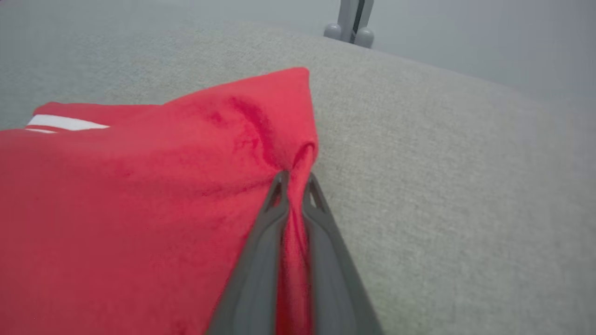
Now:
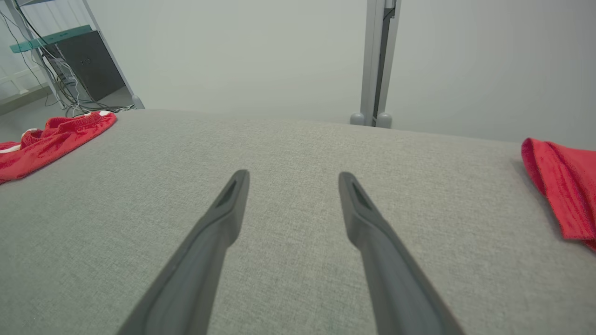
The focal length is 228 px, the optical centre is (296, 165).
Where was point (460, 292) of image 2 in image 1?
[372, 290]
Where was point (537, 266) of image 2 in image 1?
[484, 261]
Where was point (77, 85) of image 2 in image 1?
out of view
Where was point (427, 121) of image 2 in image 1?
[411, 46]
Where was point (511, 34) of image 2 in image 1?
out of view
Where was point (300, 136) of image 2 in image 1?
[229, 38]
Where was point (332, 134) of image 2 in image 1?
[275, 41]
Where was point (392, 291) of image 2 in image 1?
on the gripper
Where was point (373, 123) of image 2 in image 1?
[352, 38]
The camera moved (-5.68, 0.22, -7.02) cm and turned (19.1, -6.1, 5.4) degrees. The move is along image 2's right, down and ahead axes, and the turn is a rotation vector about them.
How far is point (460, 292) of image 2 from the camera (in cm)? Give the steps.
Match in image 1: (372, 290)
Lens distortion: small
Corrected for the turn = (372, 290) rotated by (-19.1, 6.1, -5.4) degrees = (450, 415)
Shift in y = 415 - 292 = 123 px
Pixels from centre = 415 - 165 = 250 px
Depth = (focal length * move down - pixels from centre * move ahead) / shift = (228 * 0.22 - 250 * (-7.02)) / 123 = (50.16 - (-1755)) / 123 = 1805.16 / 123 = 14.7 cm
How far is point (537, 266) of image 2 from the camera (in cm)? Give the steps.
Match in image 1: (484, 261)
Lens distortion: too large to triangulate
Estimated depth ~ 15.7 cm
